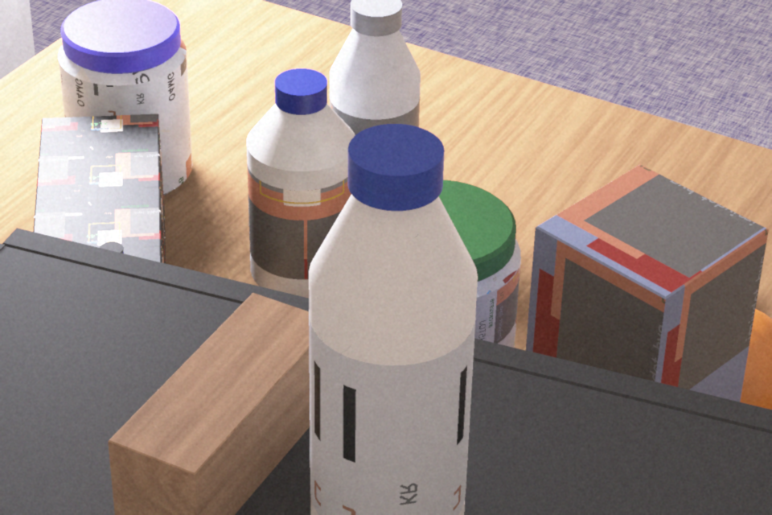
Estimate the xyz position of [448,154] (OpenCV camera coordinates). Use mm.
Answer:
(41, -68, 1250)

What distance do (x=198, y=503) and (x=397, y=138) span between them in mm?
151

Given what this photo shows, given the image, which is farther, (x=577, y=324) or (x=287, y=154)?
(x=287, y=154)

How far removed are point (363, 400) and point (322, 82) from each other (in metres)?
0.481

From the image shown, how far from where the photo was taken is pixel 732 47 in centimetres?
302.3

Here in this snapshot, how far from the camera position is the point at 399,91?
110.6cm

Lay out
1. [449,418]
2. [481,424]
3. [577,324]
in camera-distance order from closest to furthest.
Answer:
[449,418] < [481,424] < [577,324]

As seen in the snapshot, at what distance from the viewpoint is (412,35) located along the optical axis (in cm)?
303.5

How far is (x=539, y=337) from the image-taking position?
0.884 m

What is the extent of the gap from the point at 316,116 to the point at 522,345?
0.582 feet

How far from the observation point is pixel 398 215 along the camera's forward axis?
0.583 m

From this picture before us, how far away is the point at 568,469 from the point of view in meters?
0.701

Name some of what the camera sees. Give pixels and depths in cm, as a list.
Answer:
- bottle (295, 180): 107.0 cm
- jar (130, 72): 114.1 cm

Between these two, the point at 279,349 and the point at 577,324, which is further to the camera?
the point at 577,324

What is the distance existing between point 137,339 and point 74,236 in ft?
0.970

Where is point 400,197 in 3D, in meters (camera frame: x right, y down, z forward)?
(0.005, -0.018, 0.577)

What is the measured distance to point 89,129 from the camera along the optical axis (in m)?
1.132

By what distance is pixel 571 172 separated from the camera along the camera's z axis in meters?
1.236
